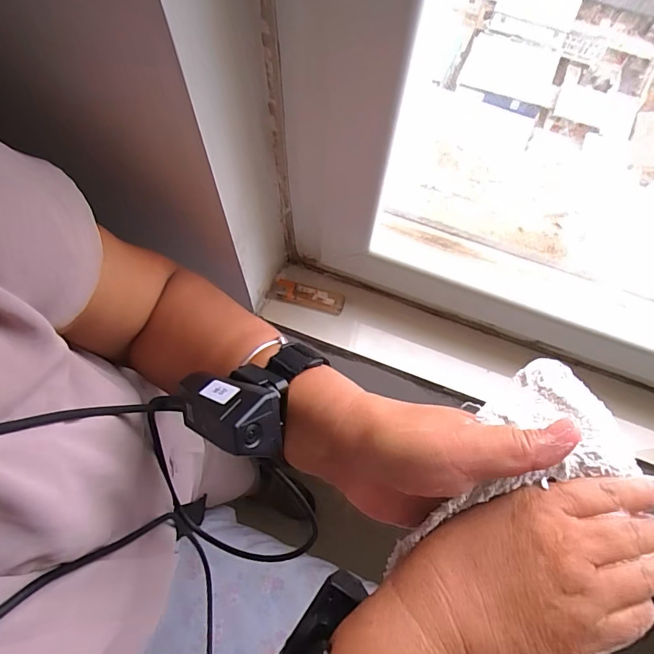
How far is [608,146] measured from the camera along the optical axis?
59.4cm

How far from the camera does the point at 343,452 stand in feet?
0.765

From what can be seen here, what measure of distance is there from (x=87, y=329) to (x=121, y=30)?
0.167 metres

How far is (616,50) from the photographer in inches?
19.64

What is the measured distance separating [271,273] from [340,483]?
30.2cm

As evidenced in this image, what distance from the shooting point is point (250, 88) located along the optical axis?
31.8 centimetres

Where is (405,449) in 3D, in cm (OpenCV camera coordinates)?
(3.8, 5.9, 21.2)

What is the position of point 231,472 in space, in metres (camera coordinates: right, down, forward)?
(-0.157, 0.239, 0.725)

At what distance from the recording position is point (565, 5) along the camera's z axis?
1.436 feet

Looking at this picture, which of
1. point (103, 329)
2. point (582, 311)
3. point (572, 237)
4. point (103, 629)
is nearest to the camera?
point (103, 629)

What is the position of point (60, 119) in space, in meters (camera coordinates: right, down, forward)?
(-0.188, -0.146, 0.311)

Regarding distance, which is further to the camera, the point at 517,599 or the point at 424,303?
the point at 424,303

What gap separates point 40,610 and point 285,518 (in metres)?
1.014

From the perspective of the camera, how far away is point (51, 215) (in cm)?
22.5

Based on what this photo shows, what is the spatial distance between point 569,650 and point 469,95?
0.560 meters

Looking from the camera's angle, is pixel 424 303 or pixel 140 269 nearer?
pixel 140 269

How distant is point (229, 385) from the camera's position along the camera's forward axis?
23.8 cm

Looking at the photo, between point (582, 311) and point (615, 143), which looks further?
point (615, 143)

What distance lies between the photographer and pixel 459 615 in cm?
20.0

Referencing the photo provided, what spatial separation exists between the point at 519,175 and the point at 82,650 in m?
0.668

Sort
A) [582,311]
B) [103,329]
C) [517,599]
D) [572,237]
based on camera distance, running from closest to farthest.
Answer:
1. [517,599]
2. [103,329]
3. [582,311]
4. [572,237]

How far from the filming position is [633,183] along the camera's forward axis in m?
0.600

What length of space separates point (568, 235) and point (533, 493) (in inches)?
18.33
